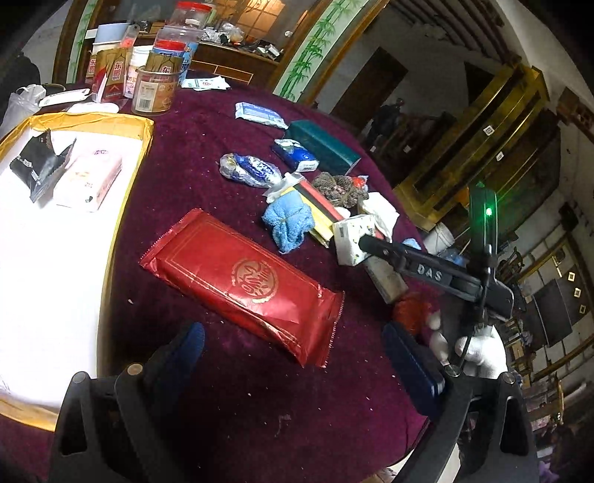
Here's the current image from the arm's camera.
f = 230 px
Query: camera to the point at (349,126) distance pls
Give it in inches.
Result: It's roughly 160.3 in from the lens.
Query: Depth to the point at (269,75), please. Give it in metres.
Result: Close to 0.945 m.
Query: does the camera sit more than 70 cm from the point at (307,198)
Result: no
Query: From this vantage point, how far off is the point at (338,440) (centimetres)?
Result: 14.5 cm or so.
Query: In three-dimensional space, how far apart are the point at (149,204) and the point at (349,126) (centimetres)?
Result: Somewhere around 485.8 cm.
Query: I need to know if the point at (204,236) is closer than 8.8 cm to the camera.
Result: no
